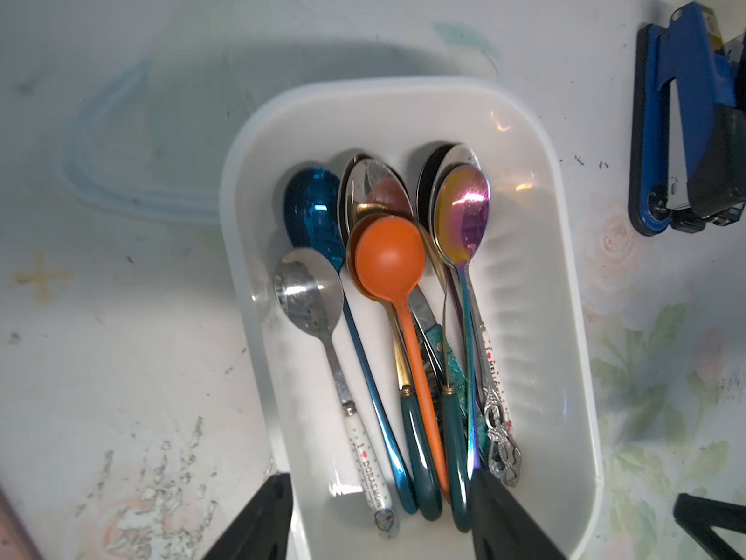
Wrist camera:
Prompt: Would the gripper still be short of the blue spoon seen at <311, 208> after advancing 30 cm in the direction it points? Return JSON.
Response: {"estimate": false}

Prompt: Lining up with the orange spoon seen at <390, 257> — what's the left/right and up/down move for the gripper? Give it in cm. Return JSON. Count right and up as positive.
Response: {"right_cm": 0.5, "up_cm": 2.5}

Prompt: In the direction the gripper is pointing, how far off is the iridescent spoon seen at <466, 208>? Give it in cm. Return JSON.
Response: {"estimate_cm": 12.9}

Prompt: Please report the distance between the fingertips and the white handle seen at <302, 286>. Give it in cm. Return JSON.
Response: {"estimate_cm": 9.9}

